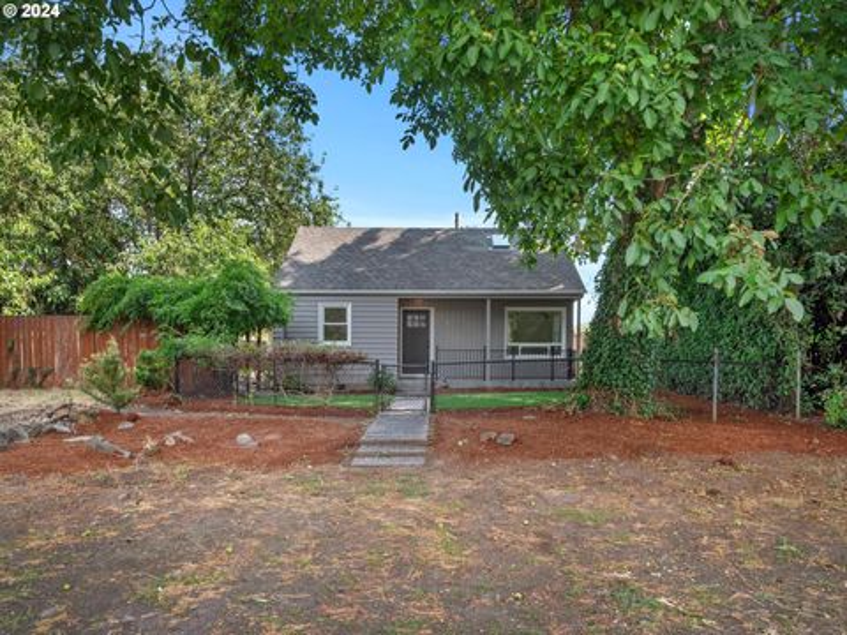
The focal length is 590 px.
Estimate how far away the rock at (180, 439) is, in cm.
780.1
